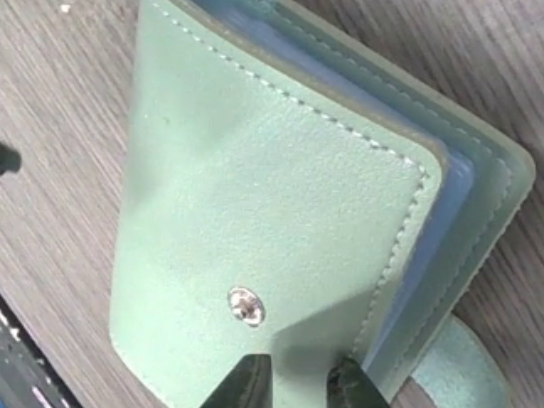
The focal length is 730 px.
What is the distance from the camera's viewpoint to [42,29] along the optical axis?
190 mm

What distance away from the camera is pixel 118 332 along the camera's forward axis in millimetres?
188

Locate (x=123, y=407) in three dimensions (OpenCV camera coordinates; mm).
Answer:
(-53, 73, 259)

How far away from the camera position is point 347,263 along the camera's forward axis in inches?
4.98

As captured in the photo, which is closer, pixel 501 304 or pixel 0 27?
pixel 501 304

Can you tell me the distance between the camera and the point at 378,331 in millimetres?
133

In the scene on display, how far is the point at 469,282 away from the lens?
0.143 meters

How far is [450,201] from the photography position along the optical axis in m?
0.124

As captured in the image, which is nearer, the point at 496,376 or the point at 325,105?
the point at 325,105

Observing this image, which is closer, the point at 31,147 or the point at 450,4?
the point at 450,4

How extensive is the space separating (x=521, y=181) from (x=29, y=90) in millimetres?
139

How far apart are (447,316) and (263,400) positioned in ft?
0.130

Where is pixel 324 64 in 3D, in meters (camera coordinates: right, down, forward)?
(0.010, -0.025, 0.134)

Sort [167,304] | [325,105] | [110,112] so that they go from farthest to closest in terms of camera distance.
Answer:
[110,112] → [167,304] → [325,105]

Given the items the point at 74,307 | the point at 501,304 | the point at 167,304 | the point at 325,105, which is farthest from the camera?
the point at 74,307

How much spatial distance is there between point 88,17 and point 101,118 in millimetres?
26

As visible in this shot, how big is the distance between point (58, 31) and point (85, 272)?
3.08 inches

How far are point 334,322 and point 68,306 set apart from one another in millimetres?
140

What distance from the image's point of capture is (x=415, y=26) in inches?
5.03

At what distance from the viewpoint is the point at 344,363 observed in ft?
0.441

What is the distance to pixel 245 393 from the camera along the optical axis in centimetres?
11.8

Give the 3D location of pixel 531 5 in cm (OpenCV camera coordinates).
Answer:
(4.0, -3.0, 11.4)

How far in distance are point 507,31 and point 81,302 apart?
0.171m
